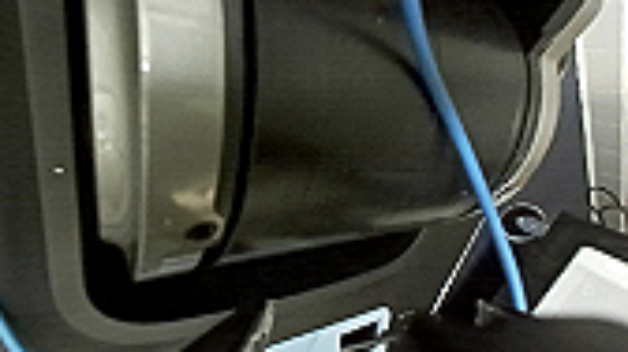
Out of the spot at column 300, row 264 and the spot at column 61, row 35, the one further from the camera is the spot at column 300, row 264.
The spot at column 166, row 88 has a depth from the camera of 7cm.
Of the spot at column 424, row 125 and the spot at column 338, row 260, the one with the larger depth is the spot at column 338, row 260.
